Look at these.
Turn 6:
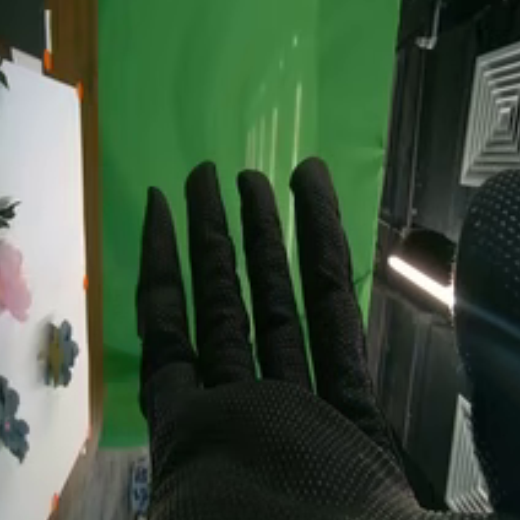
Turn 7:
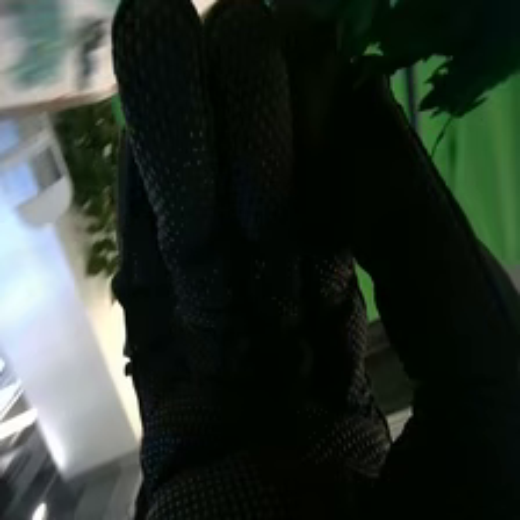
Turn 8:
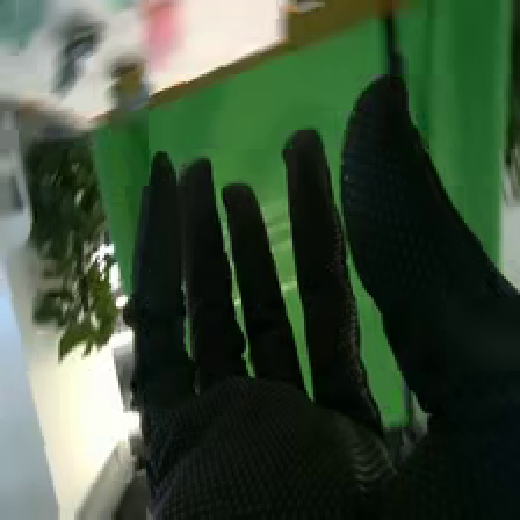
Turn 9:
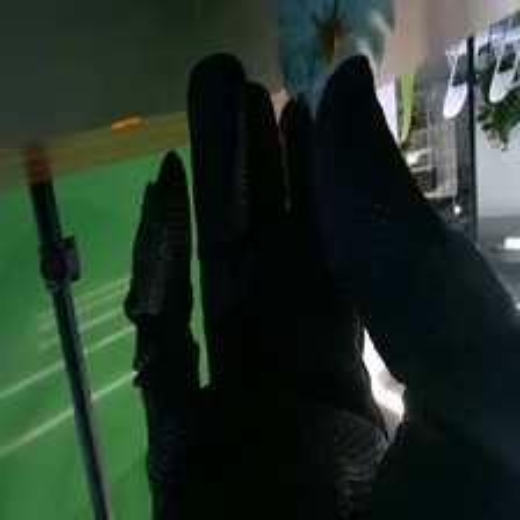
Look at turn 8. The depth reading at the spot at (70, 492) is 277.7 cm.
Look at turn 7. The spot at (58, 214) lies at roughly 249.4 cm from the camera.
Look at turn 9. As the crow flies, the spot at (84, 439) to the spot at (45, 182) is 18.3 cm.
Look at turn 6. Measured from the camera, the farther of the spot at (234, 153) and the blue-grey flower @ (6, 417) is the spot at (234, 153).
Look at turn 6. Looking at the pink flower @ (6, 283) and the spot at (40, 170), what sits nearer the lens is the pink flower @ (6, 283).
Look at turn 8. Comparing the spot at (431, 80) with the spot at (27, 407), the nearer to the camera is the spot at (431, 80).
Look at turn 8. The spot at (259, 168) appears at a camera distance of 128.3 cm.
